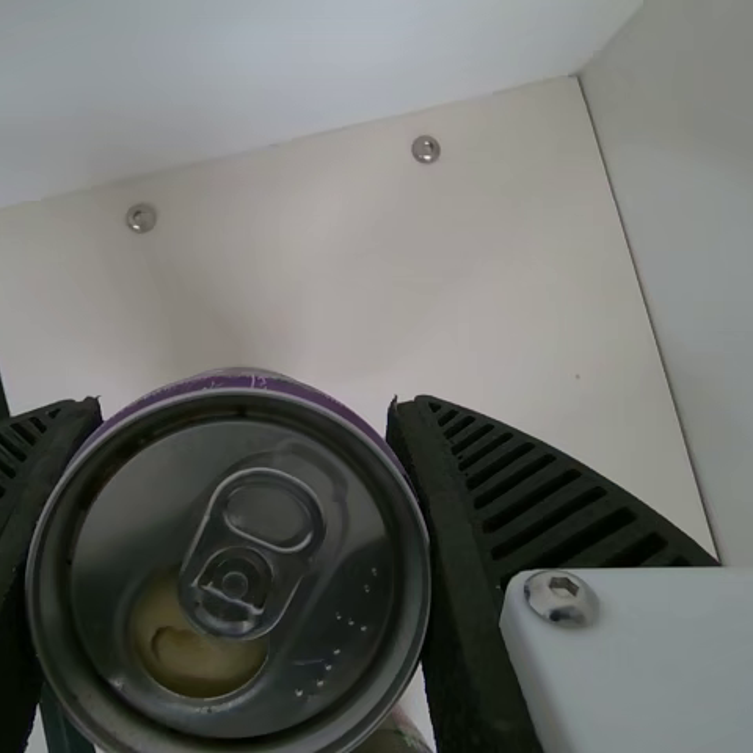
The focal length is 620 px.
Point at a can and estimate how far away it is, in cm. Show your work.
Pixel: (231, 573)
Opposite edges: (29, 560), (427, 560)
Apparent span = 427 - 29 = 398 px
Physical span ≈ 5.3 cm
Distance from the camera = focal length × physical span / apparent span = 620 × 5.3 / 398 = 8.3 cm
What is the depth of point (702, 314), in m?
0.266
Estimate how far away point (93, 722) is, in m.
0.080
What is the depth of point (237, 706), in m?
0.082
